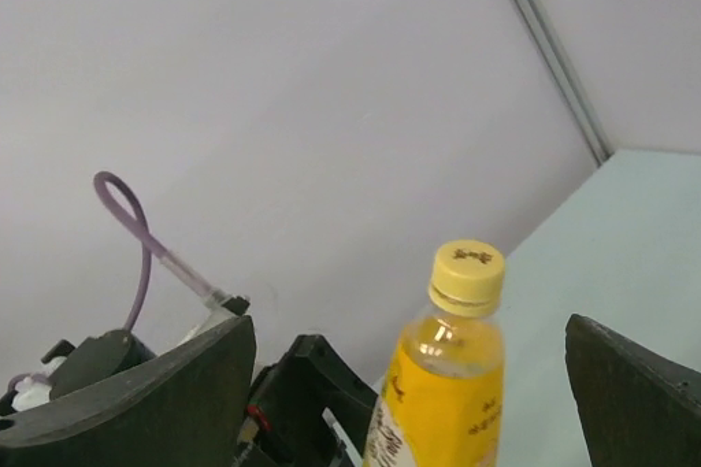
> Sliding the camera sideways to centre the yellow cap at (x=466, y=285), which way should it move, left or right?
1: right
2: left
1
> If a banner gradually covered the image from the bottom up, which of the yellow bottle at (x=436, y=427) or the yellow cap at (x=466, y=285) would be hidden first?
1: the yellow bottle
2: the yellow cap
1
> Would pulling the yellow cap at (x=466, y=285) to the left bring it closer to the centre of the photo?
1: no
2: yes
2
